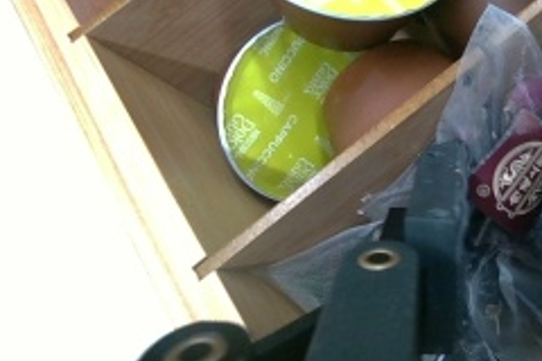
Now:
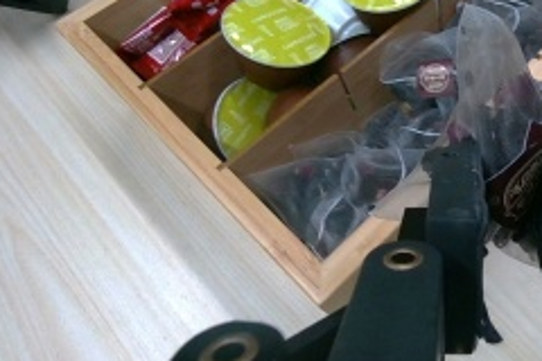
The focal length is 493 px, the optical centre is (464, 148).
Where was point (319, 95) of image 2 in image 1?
[436, 101]
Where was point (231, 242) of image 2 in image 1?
hidden
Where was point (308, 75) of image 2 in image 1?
[411, 28]
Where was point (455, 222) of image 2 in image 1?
on the gripper
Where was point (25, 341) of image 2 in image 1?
out of view
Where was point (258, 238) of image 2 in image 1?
out of view
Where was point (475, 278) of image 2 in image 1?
on the gripper
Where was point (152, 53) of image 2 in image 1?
out of view
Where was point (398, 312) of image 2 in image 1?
on the gripper
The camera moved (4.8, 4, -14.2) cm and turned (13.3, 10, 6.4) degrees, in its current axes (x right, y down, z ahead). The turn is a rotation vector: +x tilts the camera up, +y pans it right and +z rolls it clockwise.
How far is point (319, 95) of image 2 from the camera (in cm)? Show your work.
Match in image 1: (436, 101)
Lens distortion: small
Without the rotation = (436, 101) rotated by (-13.3, -10, -6.4) degrees = (349, 225)
Disparity in y = 225 - 95 = 130 px
Pixels from centre = 225 - 148 = 77 px
Depth = (focal length · move down - pixels from centre · move ahead) / disparity = (493 · 4 - 77 · (-14.2)) / 130 = (1972 - (-1093.4)) / 130 = 3065.4 / 130 = 23.6 cm
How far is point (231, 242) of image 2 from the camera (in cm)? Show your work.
Match in image 1: hidden, so can't triangulate
Estimated depth ≈ 27.7 cm
